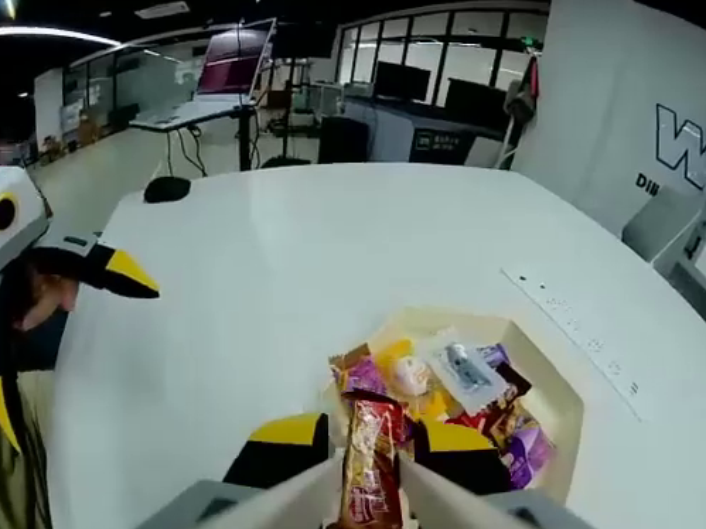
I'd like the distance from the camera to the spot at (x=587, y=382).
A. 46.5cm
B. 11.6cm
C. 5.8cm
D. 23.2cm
D.

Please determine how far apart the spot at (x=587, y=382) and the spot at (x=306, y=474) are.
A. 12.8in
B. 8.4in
A.

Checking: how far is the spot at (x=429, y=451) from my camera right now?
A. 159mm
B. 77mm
B.

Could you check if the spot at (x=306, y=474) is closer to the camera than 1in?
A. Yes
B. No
B.

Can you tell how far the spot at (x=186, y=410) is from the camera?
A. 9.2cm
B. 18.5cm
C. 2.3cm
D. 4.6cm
B.

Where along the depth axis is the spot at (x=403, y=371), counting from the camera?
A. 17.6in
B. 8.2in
B.

